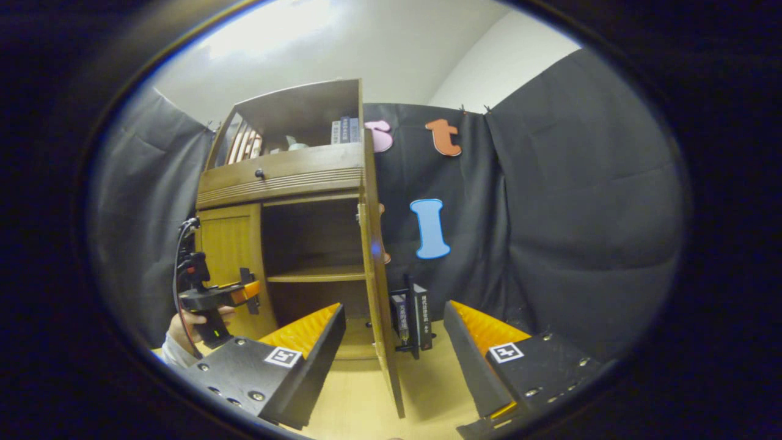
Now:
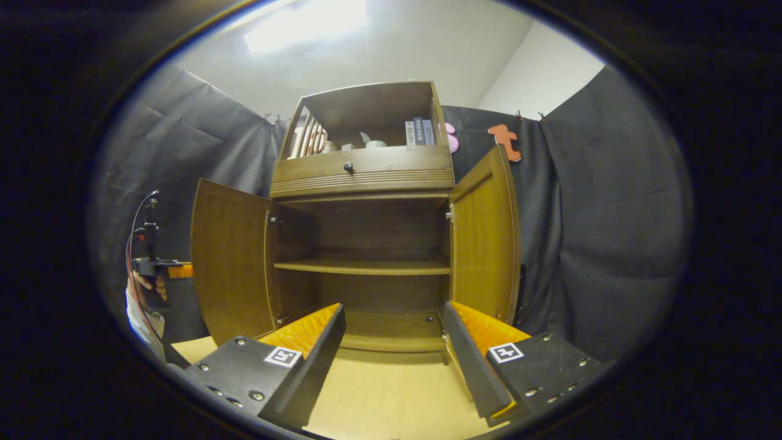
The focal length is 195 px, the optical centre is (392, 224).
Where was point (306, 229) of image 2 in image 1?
hidden
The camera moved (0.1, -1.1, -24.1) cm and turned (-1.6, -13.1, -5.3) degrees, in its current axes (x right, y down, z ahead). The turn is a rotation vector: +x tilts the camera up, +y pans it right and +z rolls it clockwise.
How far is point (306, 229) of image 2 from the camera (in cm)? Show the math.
Match in image 1: hidden, so can't triangulate
Depth by eye ≈ 74.2 cm
